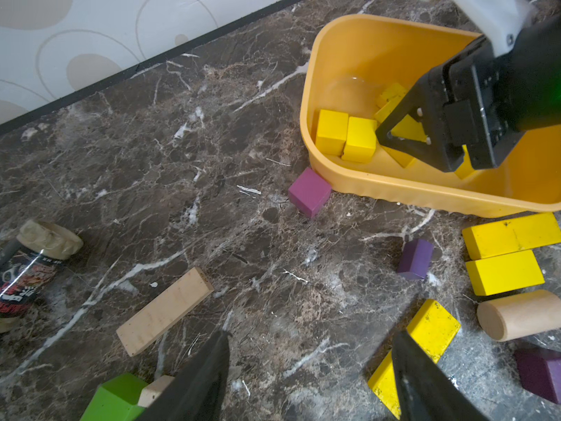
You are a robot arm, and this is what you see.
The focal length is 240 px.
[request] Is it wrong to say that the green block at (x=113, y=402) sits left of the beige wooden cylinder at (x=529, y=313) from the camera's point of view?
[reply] no
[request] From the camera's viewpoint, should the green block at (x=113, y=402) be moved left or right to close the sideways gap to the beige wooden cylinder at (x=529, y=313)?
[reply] right
